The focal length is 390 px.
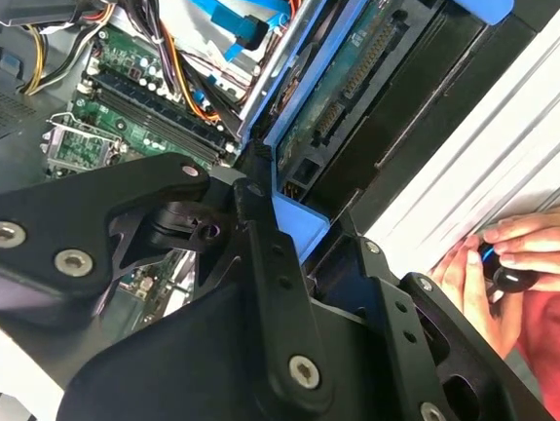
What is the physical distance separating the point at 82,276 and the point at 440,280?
1.490 feet

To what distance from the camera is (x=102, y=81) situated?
0.337m

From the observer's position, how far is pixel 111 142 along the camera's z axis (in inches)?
15.27

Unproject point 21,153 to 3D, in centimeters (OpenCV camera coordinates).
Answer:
(-23.8, -5.2, 34.3)

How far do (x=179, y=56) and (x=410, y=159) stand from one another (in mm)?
198

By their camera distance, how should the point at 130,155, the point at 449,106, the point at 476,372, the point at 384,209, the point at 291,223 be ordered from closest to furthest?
1. the point at 476,372
2. the point at 291,223
3. the point at 449,106
4. the point at 384,209
5. the point at 130,155

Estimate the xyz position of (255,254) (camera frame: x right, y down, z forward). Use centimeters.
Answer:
(-0.5, 0.9, 8.3)

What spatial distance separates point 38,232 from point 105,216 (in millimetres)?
14

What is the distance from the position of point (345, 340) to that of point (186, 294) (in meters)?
0.438

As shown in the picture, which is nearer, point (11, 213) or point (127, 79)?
point (11, 213)

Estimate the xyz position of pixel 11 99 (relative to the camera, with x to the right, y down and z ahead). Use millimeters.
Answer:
(-246, -101, 340)

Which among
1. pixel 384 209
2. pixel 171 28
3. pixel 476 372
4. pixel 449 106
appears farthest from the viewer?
pixel 171 28

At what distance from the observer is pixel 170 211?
101mm

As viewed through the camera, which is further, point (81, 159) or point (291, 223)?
point (81, 159)

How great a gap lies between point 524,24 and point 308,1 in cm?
10.7

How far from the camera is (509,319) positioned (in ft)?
1.486

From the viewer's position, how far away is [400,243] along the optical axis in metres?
0.461

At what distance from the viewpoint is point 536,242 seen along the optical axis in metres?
0.386

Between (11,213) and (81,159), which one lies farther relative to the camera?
(81,159)

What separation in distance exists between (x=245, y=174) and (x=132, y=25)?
0.936 feet

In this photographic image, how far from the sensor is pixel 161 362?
60mm

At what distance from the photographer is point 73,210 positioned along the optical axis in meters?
0.074

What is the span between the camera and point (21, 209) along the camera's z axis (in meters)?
0.068
